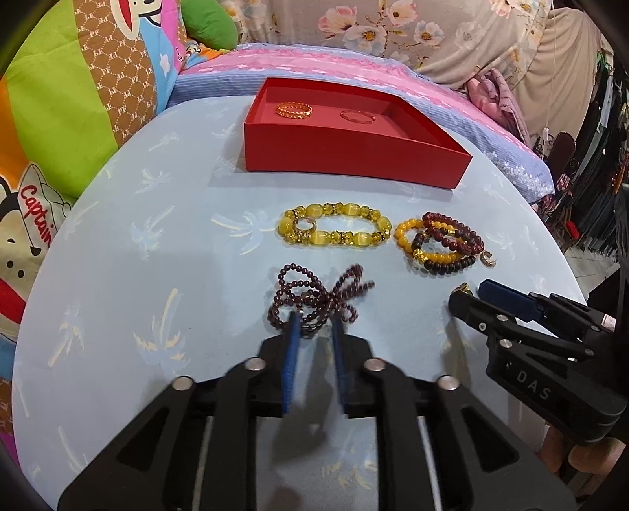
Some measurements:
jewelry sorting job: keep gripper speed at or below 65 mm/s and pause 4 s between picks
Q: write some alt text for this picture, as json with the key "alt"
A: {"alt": "black gripper jaws reaching over a pale blue table with beaded jewelry and an open red box"}
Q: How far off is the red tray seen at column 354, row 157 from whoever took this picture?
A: approximately 211 millimetres
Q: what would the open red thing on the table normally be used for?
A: holding or storing small items
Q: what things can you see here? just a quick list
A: beaded bracelets, bangles, red box, table, bed, gripper jaws
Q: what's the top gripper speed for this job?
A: 65 mm/s
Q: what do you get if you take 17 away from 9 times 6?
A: 37
